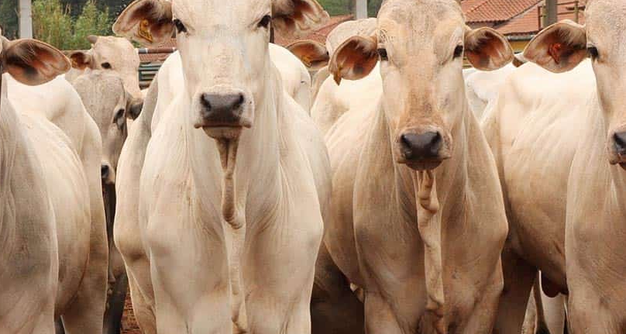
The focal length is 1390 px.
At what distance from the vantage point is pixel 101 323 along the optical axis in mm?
7482

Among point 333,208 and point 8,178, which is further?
point 333,208

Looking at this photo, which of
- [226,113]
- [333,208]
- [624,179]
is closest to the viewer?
[226,113]

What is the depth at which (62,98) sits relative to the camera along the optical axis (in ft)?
27.3

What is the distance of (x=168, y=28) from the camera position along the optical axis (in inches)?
237

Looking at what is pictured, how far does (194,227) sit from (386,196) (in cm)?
118

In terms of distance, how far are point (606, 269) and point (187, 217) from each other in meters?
1.89

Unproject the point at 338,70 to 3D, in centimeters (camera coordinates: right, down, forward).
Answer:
(12, -46, 662)

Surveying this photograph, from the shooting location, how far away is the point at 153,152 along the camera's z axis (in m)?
6.19

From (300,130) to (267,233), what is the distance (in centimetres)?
99

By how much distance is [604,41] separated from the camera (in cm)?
584

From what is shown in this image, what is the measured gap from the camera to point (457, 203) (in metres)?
6.44

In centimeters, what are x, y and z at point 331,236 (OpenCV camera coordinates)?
(9, 36, 710)

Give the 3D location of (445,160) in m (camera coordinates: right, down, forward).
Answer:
(0.59, -0.03, 6.24)

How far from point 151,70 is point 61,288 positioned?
12.9 meters

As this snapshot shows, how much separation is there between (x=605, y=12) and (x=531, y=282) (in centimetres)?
229

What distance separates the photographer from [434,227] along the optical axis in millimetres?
6244

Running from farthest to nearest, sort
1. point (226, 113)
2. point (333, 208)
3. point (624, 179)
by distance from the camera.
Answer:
point (333, 208) → point (624, 179) → point (226, 113)

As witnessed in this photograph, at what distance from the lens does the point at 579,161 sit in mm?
6433

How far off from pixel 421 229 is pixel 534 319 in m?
3.44

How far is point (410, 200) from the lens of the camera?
21.0ft

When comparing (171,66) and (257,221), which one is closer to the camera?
(257,221)

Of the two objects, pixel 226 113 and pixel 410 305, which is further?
pixel 410 305
